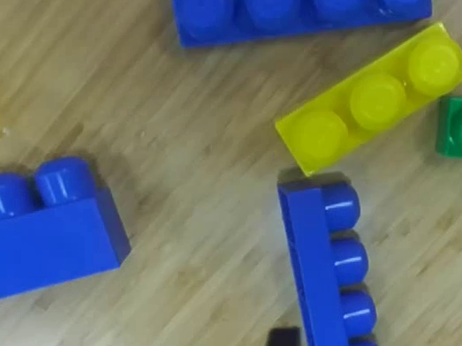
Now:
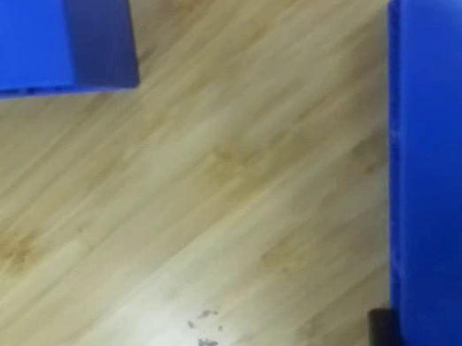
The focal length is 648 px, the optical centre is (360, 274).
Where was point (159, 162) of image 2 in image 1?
[149, 283]
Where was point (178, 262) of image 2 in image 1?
[169, 328]
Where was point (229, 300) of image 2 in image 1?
[197, 341]
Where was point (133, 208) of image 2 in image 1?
[139, 308]
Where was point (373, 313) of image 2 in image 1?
[273, 329]
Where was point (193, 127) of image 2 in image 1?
[164, 263]
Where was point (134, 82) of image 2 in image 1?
[129, 250]
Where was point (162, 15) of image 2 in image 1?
[137, 216]
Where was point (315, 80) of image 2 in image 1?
[220, 231]
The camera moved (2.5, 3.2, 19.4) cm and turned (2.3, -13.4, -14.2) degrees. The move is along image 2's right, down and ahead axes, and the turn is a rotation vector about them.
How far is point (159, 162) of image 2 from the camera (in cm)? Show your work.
In image 1: (149, 283)
Lens distortion: small
Corrected for the turn = (149, 283) rotated by (-2.3, 13.4, 14.2) degrees = (307, 276)
Disparity in x = 307 − 159 = 148 px
Pixels from centre = 307 − 360 = -53 px
Depth = (focal length × move right − pixels from centre × move ahead) / disparity = (648 × 2.5 − (-53) × 19.4) / 148 = (1620 − (-1028.2)) / 148 = 2648.2 / 148 = 17.9 cm
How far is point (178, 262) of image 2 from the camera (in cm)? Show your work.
In image 1: (169, 328)
Lens distortion: small
Corrected for the turn = (169, 328) rotated by (-2.3, 13.4, 14.2) degrees = (314, 323)
Disparity in x = 314 − 178 = 136 px
Pixels from centre = 314 − 360 = -46 px
Depth = (focal length × move right − pixels from centre × move ahead) / disparity = (648 × 2.5 − (-46) × 19.4) / 136 = (1620 − (-892.4)) / 136 = 2512.4 / 136 = 18.5 cm
